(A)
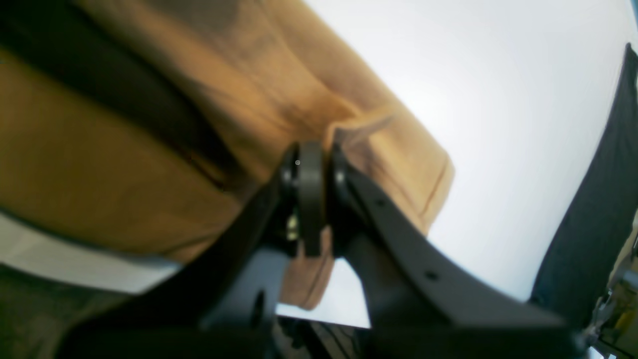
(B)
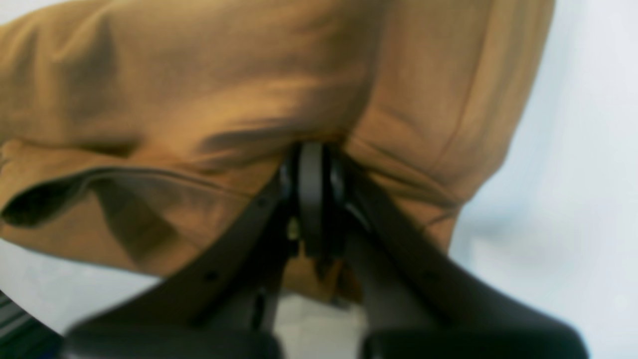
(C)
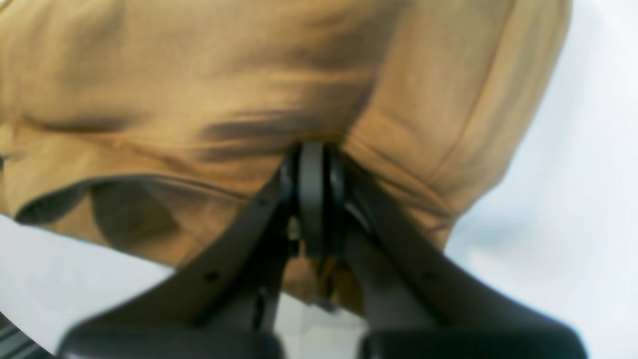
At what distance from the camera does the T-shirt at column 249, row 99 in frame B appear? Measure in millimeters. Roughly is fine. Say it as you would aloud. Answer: one hundred eleven millimetres
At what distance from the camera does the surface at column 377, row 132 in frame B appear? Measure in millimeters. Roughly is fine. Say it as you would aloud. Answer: one hundred seven millimetres
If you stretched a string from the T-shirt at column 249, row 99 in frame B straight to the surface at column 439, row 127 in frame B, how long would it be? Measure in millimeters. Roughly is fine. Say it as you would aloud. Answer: seventy-five millimetres
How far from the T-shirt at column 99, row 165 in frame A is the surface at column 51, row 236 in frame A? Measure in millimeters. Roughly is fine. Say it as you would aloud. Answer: forty millimetres
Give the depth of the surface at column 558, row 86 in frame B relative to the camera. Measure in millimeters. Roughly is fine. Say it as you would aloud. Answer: one hundred two millimetres
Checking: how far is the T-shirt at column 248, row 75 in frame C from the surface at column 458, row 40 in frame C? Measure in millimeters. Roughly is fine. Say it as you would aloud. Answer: seventy-nine millimetres
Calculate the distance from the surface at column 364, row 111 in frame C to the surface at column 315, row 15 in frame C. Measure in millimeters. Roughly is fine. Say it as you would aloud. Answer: thirty-nine millimetres
